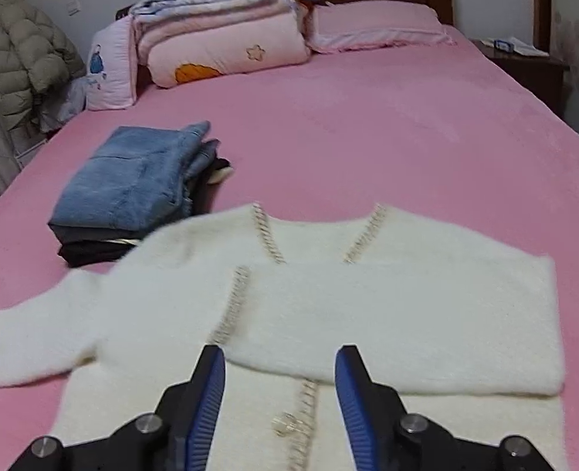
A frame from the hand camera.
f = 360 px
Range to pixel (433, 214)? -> About 0.505 m.
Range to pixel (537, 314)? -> About 0.317 m.
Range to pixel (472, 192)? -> About 0.530 m.
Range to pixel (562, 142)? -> About 0.615 m.
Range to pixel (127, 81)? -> About 1.232 m.
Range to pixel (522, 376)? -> About 0.272 m.
